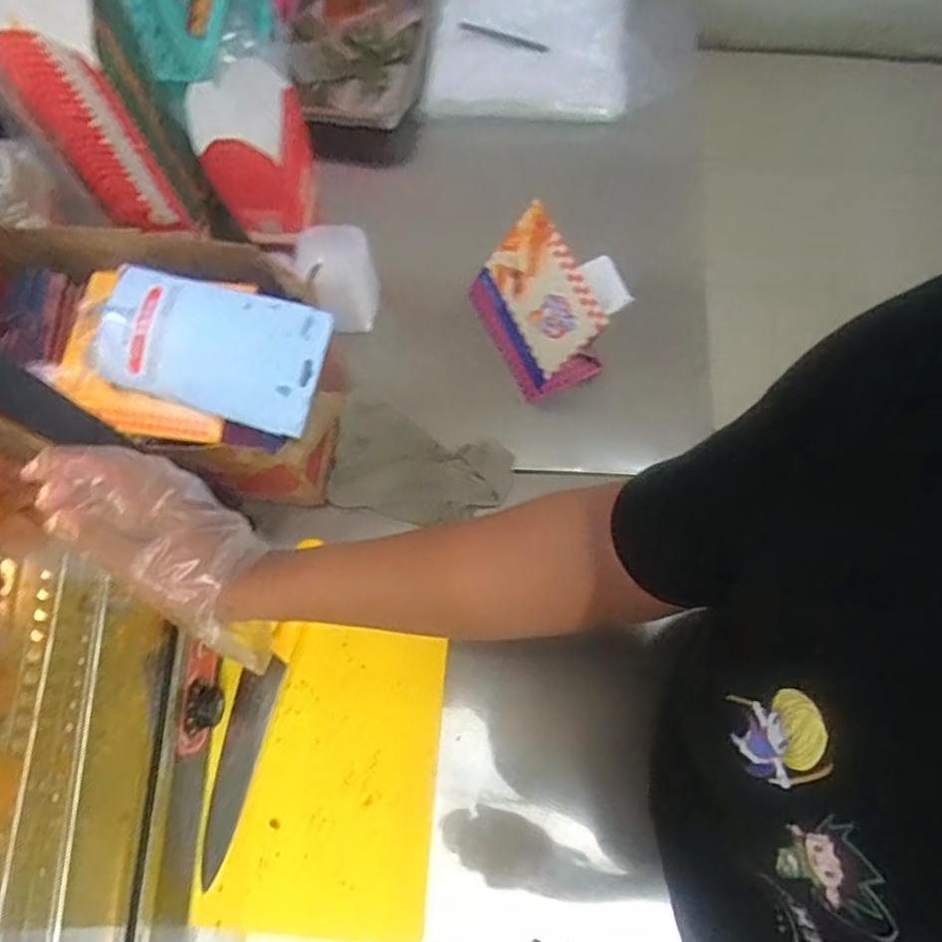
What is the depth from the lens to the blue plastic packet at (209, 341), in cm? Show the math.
Edge pixels: (96, 310), (320, 376)
Actual size across the line of sight ~ 20.7 cm
Apparent size = sqrt((320 - 96)**2 + (376 - 310)**2) = 234 px
Focal length ~ 690 px
Depth = focal length * actual size / apparent size = 690 * 20.7 / 234 = 61.0 cm
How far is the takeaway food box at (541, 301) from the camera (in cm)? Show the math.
Edge pixels: (613, 262), (515, 381)
Actual size across the line of sight ~ 18.0 cm
Apparent size = sqrt((613 - 515)**2 + (381 - 262)**2) = 154 px
Depth = focal length * actual size / apparent size = 690 * 18.0 / 154 = 80.6 cm
